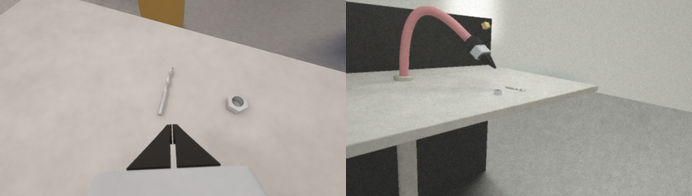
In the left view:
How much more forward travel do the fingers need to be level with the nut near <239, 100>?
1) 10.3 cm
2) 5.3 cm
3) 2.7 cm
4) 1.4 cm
1
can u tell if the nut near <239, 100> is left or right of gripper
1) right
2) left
1
